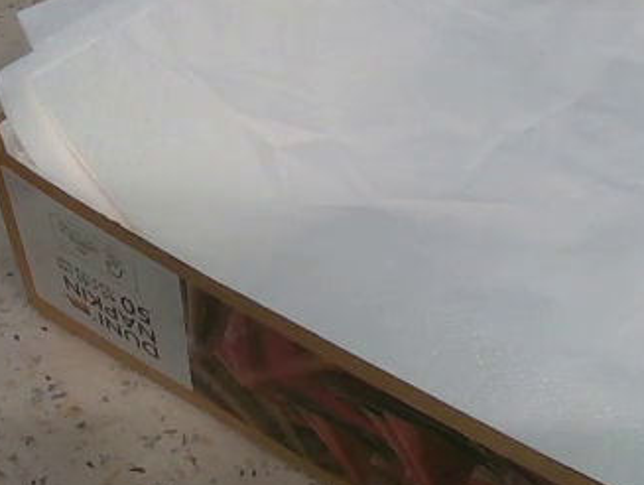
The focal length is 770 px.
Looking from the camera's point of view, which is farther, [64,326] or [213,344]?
[64,326]

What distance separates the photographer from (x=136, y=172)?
175mm

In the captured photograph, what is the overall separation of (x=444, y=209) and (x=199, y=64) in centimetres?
7.3

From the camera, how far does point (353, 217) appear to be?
0.644 ft

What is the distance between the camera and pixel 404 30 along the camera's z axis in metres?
0.243

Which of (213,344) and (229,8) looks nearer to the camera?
(213,344)

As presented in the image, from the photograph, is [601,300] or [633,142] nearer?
[601,300]

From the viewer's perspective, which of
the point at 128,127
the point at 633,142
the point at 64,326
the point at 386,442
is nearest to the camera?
the point at 386,442

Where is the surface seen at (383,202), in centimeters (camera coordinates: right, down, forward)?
(1.6, -1.0, 20.1)

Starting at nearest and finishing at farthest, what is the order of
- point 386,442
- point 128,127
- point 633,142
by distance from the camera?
point 386,442
point 128,127
point 633,142

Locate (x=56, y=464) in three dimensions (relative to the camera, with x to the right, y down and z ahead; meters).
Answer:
(-0.061, 0.051, 0.174)

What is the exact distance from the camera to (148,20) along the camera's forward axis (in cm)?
18.8

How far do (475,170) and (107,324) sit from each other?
0.106m

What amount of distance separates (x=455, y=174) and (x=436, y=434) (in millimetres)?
94

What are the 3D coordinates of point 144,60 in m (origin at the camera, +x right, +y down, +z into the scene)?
(-0.042, -0.043, 0.185)

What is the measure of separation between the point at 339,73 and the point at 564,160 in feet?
0.226

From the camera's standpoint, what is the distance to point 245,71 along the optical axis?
203mm

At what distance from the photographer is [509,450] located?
12.7cm

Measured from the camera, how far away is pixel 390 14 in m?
0.243

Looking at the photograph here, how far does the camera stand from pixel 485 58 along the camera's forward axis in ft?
0.806

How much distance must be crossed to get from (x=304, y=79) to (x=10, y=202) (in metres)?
0.086

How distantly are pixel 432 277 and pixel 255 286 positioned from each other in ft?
0.142

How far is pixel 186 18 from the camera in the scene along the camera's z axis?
0.196 meters
